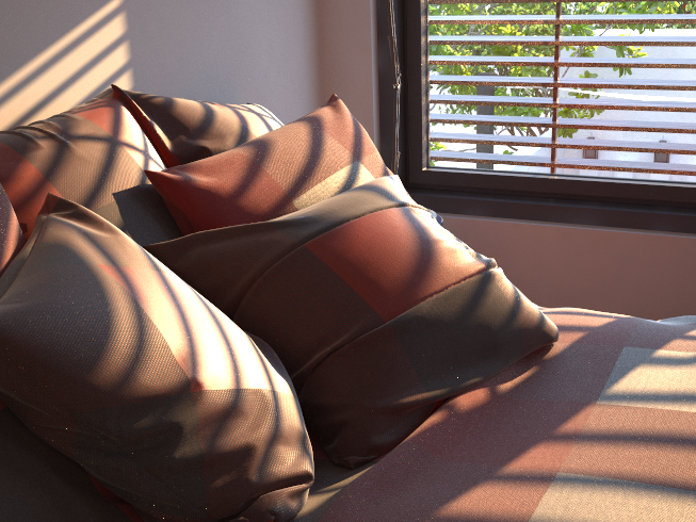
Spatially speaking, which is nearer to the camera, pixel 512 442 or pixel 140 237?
pixel 512 442

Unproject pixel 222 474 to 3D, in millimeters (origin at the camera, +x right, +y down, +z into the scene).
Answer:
(-176, 299, 1314)

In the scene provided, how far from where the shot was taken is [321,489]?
58.3 inches

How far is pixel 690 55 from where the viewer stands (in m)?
3.02

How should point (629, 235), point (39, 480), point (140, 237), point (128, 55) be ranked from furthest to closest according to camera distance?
point (629, 235) → point (128, 55) → point (140, 237) → point (39, 480)

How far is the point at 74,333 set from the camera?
1.23 meters

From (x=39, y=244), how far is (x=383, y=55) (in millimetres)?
2060

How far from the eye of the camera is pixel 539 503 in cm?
133

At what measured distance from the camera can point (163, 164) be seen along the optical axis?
212cm

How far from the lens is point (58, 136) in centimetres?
186

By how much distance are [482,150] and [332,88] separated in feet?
1.92

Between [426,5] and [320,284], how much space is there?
193 centimetres

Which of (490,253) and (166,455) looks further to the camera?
(490,253)

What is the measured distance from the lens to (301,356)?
1668 mm

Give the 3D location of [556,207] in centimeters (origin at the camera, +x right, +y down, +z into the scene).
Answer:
(72, -18, 323)

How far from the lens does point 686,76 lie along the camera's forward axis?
304 centimetres

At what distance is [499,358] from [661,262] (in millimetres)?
1502

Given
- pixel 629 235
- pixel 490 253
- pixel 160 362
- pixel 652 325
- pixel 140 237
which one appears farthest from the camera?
pixel 490 253

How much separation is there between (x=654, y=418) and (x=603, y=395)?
0.42 ft

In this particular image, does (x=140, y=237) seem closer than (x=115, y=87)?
Yes

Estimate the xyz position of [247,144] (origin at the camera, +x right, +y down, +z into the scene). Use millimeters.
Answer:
(-224, -260, 2126)

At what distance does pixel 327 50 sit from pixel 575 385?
6.46 feet

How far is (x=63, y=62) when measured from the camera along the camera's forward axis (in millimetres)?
2239
